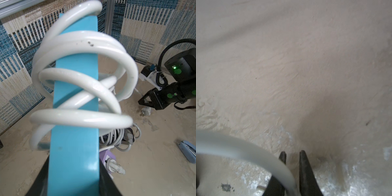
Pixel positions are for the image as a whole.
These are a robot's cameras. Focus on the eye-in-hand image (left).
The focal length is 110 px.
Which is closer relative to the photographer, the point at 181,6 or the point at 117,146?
the point at 117,146

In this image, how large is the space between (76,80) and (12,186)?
1.551 ft

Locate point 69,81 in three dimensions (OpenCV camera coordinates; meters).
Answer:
(-0.018, -0.009, 0.065)

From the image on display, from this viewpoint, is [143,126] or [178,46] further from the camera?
[178,46]

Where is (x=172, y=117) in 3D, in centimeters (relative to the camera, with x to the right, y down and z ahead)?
(28.6, 7.1, 51.7)

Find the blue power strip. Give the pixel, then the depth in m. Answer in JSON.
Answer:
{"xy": [74, 152], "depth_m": 0.065}

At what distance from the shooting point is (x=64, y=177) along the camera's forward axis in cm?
6.1

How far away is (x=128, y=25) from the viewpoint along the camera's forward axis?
655mm

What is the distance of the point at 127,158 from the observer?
1.353ft

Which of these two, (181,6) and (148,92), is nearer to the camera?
(148,92)

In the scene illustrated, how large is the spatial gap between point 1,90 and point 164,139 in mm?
615

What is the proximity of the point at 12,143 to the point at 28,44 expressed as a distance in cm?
37.6

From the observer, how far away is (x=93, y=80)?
6.7 centimetres

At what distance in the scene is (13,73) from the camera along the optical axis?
1.139ft

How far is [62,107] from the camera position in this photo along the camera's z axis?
0.063 meters

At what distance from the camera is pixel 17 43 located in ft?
1.047

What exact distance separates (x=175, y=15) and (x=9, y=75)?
706 mm

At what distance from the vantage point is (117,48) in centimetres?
7.2

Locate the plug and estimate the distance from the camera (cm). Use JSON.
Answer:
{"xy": [146, 111], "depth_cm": 50.6}

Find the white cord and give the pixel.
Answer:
(81, 117)
